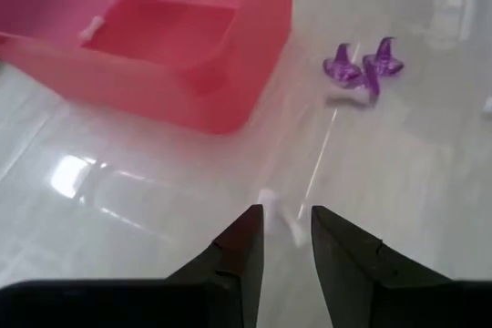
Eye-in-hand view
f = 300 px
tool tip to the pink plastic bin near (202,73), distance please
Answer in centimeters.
Approximately 6.9 cm.

